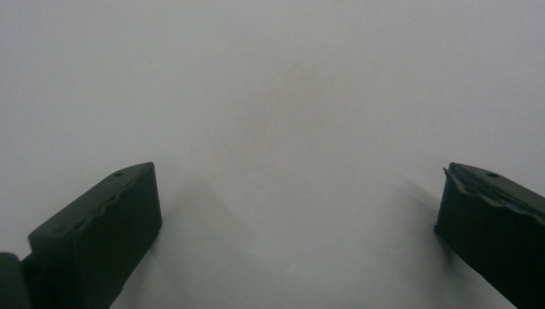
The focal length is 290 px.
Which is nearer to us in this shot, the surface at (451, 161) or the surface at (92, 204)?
the surface at (92, 204)
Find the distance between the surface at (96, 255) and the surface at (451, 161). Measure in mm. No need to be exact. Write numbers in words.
one hundred nineteen millimetres
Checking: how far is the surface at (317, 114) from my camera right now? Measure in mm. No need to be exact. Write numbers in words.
one hundred seventeen millimetres
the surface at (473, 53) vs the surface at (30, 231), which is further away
the surface at (473, 53)
